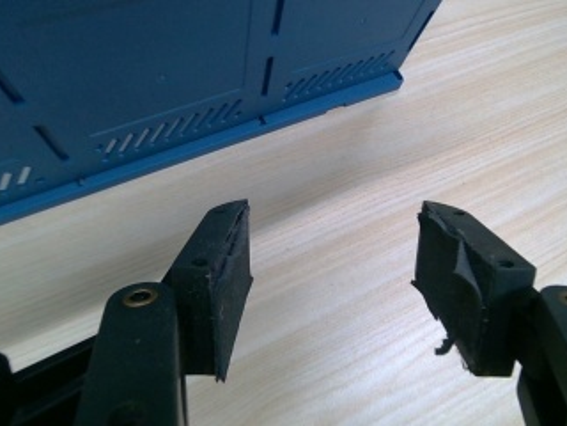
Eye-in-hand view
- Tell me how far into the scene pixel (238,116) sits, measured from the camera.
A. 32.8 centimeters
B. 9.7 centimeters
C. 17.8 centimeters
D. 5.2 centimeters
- C.
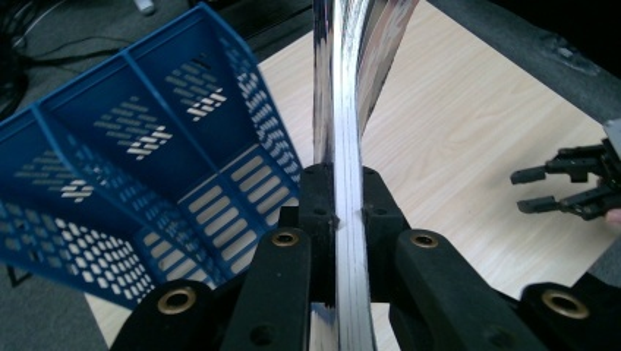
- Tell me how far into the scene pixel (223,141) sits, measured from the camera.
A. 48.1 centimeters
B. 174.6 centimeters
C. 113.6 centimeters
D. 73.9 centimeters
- A.
